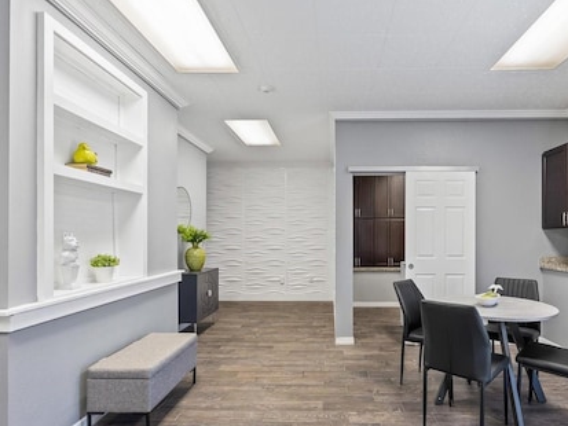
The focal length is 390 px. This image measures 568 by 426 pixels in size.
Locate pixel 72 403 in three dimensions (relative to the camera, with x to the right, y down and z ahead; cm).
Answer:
(-134, 123, 260)

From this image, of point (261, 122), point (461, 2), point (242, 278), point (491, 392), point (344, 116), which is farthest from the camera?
point (242, 278)

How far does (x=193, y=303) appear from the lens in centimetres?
517

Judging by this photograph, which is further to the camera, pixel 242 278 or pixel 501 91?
pixel 242 278

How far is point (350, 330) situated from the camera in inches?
184

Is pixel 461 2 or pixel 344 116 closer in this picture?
pixel 461 2

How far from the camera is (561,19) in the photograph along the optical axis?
110 inches

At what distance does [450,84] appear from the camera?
3742mm

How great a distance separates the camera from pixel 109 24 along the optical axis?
2976 millimetres

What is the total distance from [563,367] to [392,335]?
281 centimetres

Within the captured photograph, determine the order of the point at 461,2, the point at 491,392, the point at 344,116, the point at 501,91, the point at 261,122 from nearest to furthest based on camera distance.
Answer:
the point at 461,2 → the point at 491,392 → the point at 501,91 → the point at 344,116 → the point at 261,122

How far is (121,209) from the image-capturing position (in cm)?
354

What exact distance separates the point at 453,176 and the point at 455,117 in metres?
0.70

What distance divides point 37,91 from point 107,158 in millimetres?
1055

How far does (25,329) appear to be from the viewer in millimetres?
2265

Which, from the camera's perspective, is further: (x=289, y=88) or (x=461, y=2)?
(x=289, y=88)

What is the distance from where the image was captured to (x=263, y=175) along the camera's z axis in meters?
7.99

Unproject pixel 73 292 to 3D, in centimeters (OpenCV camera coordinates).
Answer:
(-134, 52, 266)

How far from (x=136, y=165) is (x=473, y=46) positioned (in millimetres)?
2948

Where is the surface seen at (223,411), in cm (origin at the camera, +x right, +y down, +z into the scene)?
(-45, 151, 293)

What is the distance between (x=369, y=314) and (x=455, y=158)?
3.12 meters

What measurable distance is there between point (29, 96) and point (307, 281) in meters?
6.08

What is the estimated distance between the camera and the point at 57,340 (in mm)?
2483
